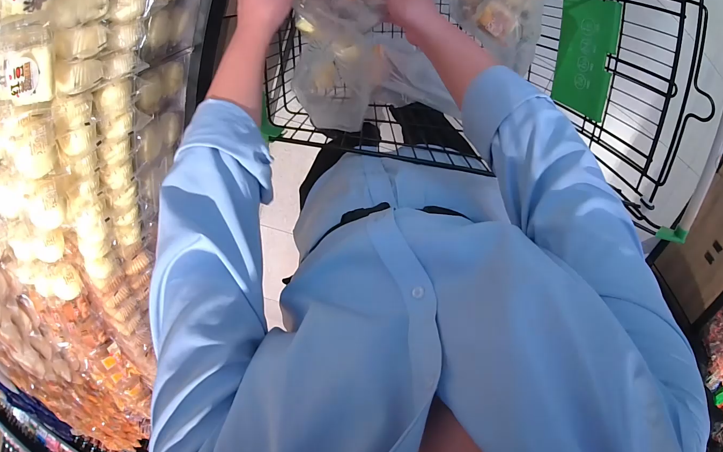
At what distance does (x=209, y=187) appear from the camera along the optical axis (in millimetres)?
269

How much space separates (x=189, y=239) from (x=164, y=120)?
43.0 centimetres

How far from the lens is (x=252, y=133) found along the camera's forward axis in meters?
0.310

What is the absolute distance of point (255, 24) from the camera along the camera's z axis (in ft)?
1.076

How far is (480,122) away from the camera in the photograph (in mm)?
315

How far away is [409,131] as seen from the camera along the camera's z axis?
117.8 centimetres

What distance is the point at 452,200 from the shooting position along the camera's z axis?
0.397 meters

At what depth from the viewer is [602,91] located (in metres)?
0.490

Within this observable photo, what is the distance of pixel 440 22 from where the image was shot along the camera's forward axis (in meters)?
0.338

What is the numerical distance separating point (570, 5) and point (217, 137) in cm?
71.5

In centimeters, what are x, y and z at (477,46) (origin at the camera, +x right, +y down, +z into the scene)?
(13.4, -21.0, 33.0)

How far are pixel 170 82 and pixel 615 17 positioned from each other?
0.844 m

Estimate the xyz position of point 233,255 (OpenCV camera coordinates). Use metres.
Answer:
(-0.108, 0.026, 0.264)

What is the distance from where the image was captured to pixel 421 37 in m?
0.362

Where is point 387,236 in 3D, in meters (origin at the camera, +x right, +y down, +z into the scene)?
(0.022, 0.010, 0.289)
